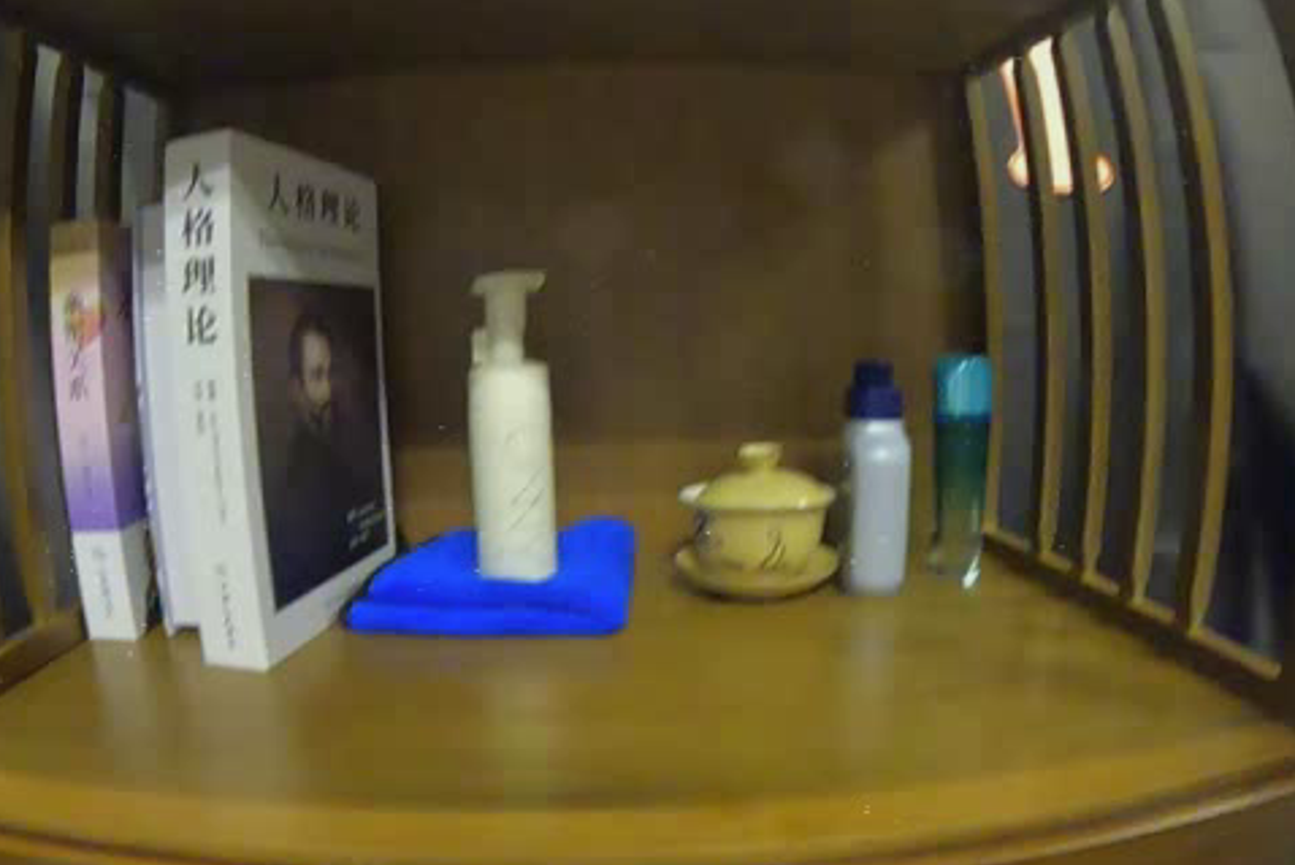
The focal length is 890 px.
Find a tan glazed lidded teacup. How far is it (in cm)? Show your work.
Location: (759, 521)
Edges: (692, 521), (824, 521)
Size in pixels = 824 - 692 = 132 px
Real size: about 6.9 cm
Distance = focal length * real size / size in pixels = 890 * 6.9 / 132 = 46.5 cm
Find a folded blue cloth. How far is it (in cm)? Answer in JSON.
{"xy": [486, 606], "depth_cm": 42.9}
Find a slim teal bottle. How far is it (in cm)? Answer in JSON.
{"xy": [960, 462], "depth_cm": 46.1}
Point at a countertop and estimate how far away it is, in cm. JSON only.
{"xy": [613, 719], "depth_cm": 32.8}
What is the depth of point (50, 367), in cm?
40.2
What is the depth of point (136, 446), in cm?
41.5
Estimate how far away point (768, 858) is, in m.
0.230
